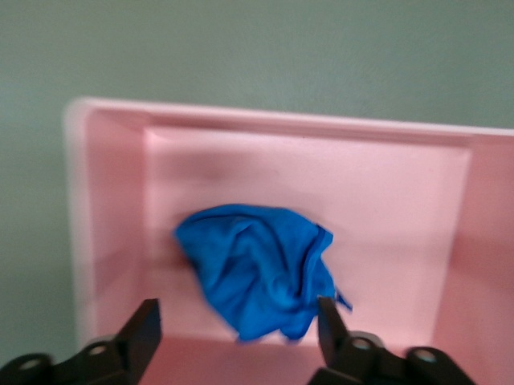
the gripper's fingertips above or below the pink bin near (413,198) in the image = below
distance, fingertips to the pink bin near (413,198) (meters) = 0.220
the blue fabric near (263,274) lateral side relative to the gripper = right
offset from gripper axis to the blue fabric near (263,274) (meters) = right: 0.015, down: 0.026
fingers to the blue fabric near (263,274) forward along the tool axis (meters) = 0.111
